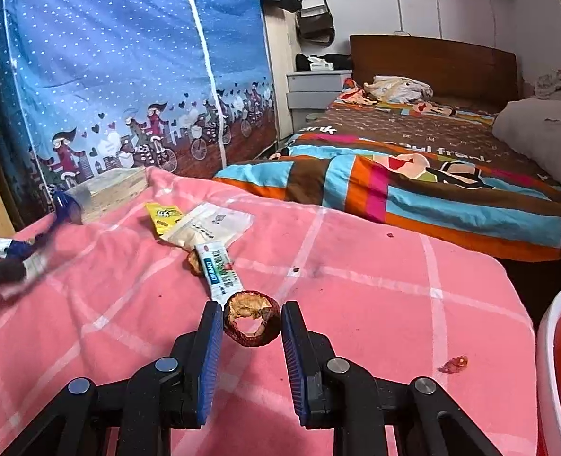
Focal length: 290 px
Q1. Depth order question: does the small red scrap seen at 454,364 come after the spot at pixel 146,249 going away from the camera? If something is missing from the image, reply 'missing'.
A1. No

Q2. How far into the scene is the spot at pixel 82,53, counting from the camera?
A2. 57.2 centimetres

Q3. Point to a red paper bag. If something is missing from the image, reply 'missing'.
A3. missing

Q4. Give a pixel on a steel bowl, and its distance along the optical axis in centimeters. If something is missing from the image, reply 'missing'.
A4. missing

Q5. the depth at the striped blanket seen at 416,193? If something is missing from the image, reply 'missing'.
A5. 49.9 centimetres

